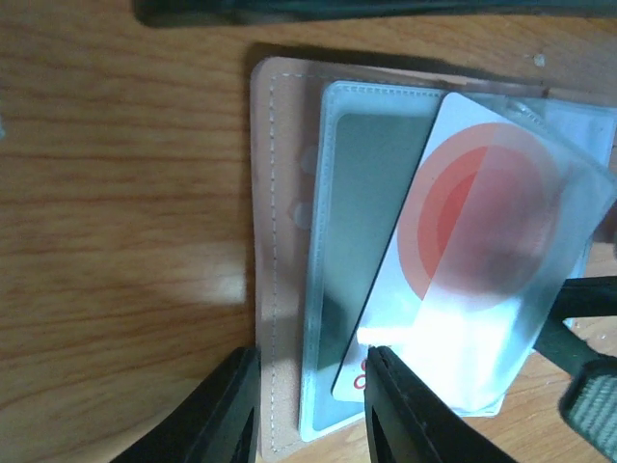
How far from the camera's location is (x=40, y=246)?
6.7cm

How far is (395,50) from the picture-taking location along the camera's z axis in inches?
3.70

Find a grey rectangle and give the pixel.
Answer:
(371, 193)

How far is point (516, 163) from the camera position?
0.11 m

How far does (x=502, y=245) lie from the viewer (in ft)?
0.37

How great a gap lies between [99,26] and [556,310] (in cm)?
13.9

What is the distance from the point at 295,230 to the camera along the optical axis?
0.09 m

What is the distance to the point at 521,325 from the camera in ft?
0.40

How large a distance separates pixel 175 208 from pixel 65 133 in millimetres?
23

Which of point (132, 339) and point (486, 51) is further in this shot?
point (486, 51)

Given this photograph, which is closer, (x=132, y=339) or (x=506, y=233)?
(x=132, y=339)

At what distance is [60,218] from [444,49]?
101 mm

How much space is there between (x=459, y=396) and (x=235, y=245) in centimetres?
9.3

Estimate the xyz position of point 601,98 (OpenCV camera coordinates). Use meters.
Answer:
(0.117, -0.053, 0.148)

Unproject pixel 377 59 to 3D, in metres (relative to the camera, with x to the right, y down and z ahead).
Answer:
(0.018, -0.042, 0.092)

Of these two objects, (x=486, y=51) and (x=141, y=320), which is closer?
(x=141, y=320)

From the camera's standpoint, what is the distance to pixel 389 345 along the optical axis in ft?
0.35

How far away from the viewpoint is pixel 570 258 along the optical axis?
122mm
